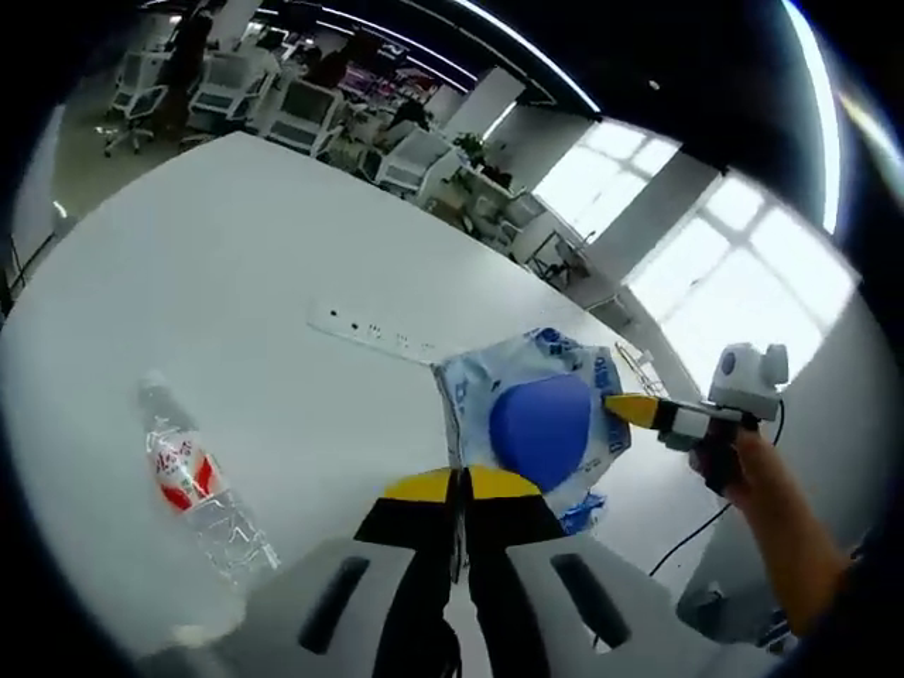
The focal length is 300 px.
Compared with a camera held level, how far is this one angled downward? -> 33 deg
